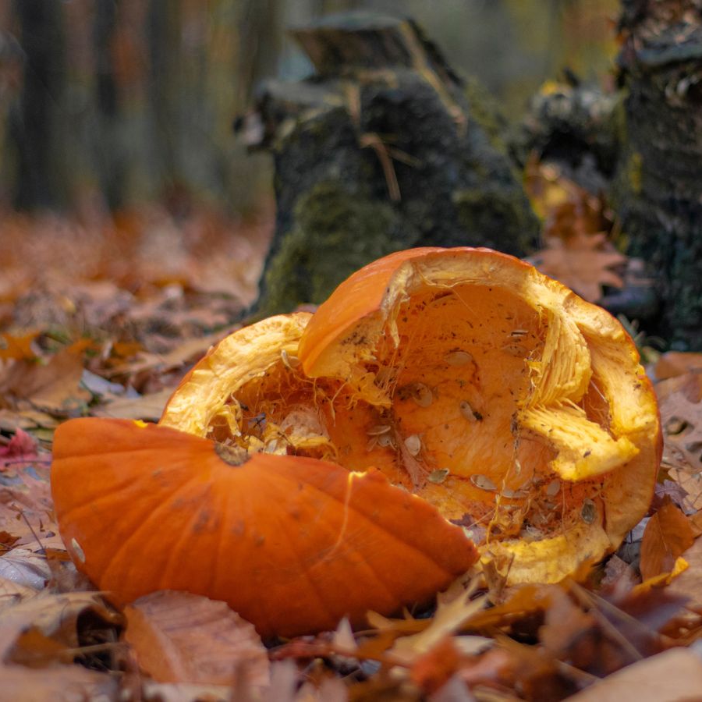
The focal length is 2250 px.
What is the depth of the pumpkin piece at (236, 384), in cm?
135.1
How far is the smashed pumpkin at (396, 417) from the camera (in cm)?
135.2
